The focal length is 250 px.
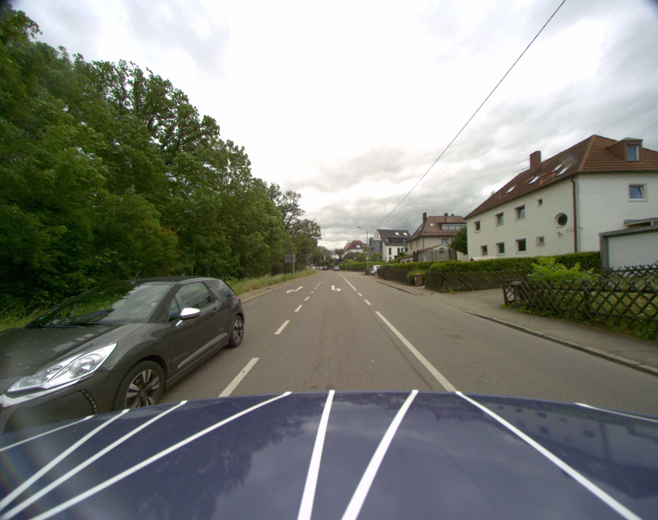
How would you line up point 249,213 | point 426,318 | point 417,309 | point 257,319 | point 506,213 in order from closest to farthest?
1. point 426,318
2. point 257,319
3. point 417,309
4. point 506,213
5. point 249,213

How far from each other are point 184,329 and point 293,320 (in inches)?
198

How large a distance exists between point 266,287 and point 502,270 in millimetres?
15936

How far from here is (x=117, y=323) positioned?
3768 mm

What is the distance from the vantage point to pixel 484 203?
2793 cm

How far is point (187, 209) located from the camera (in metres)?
19.9

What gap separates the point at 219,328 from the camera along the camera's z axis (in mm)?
4176

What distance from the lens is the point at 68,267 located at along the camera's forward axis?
10.0 meters

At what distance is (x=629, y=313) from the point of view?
5.00 meters

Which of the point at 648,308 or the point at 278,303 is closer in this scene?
the point at 648,308

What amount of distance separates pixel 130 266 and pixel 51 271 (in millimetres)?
3352

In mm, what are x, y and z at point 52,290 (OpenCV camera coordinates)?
(-10815, 1202, 9790)

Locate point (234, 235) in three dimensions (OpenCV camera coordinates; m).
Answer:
(-9.66, -2.44, 25.49)

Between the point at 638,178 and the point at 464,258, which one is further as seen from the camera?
the point at 464,258

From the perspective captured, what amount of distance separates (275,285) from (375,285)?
893 cm

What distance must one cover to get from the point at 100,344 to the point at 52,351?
32cm

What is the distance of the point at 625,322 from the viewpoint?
4.81 m

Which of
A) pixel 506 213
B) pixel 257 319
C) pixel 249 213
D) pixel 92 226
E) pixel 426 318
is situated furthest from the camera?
pixel 249 213

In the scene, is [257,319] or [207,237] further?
[207,237]

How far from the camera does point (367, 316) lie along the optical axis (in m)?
7.93

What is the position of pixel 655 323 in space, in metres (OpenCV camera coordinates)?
(6.38, 1.23, 4.67)

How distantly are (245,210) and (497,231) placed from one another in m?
24.8

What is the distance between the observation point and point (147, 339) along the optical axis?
2757mm
